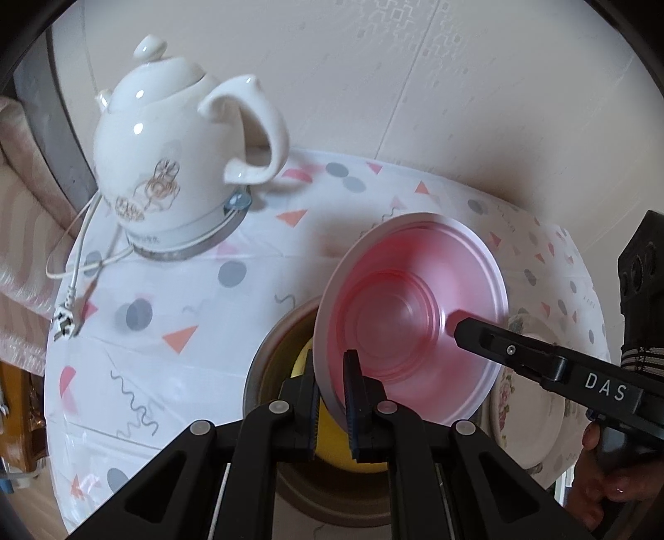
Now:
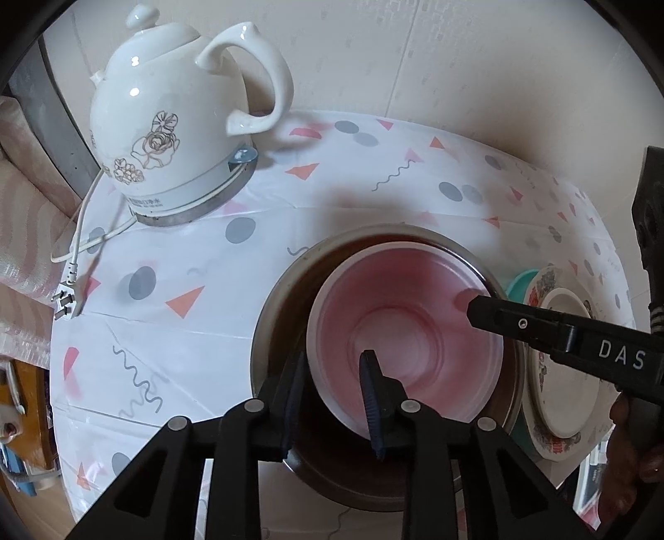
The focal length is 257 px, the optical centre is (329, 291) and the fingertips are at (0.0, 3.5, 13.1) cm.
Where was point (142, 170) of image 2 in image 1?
[142, 212]
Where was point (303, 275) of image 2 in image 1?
[291, 327]
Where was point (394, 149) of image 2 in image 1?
[379, 196]
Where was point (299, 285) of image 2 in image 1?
[286, 335]
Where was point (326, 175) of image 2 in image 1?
[314, 222]
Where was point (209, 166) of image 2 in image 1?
[206, 211]
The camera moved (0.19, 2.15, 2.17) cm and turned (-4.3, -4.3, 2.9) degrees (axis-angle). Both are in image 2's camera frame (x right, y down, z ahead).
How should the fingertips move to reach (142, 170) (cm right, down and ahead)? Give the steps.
Same point in image 1: (142, 212)
Lens distortion: too large to triangulate
Depth ~ 12.8 cm
Right of the camera ~ -13.0 cm
Down from the camera ~ -8.4 cm
From the fingertips = (right, down, depth) - fingertips = (-13.0, -8.4, 12.8) - (0.0, 3.5, 13.1) = (-13.0, -11.9, -0.3) cm
If I closed now, would that point be between the fingertips? no
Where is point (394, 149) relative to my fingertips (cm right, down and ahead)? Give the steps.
Same point in image 1: (379, 196)
Lens distortion: too large to triangulate
Depth ~ 24.7 cm
Right of the camera ~ 7.2 cm
Down from the camera ~ -15.8 cm
From the fingertips = (right, down, depth) - fingertips = (7.2, -15.8, 24.7) - (0.0, 3.5, 13.1) = (7.2, -19.3, 11.6) cm
If I closed now, would that point be between the fingertips? no
